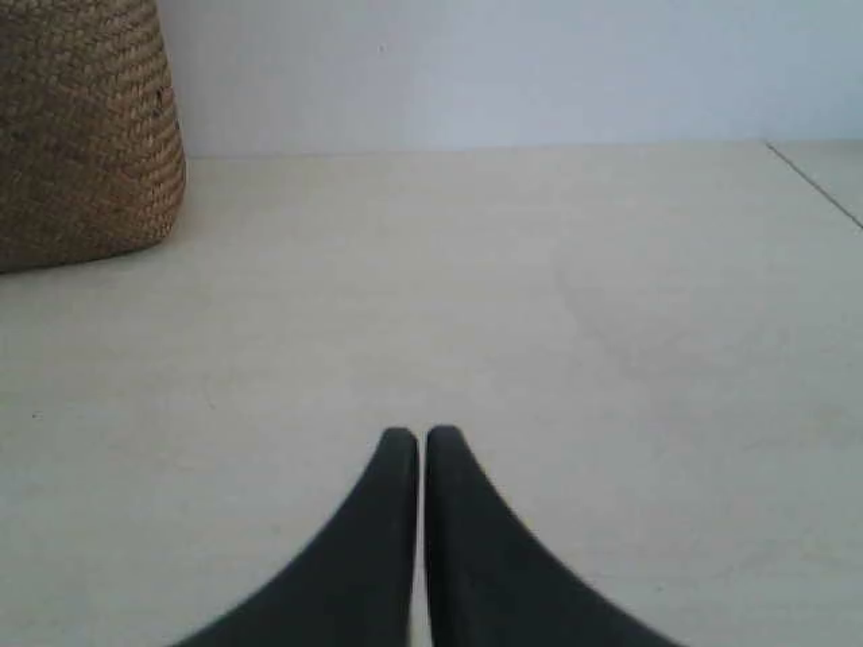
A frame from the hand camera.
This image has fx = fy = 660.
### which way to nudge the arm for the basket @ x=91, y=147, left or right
Pretty sure it's left.

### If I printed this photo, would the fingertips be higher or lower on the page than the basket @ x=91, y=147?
The fingertips are lower in the photo.

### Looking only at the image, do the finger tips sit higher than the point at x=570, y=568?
Yes.

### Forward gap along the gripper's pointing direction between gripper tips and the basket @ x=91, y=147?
Roughly 0.353 m.

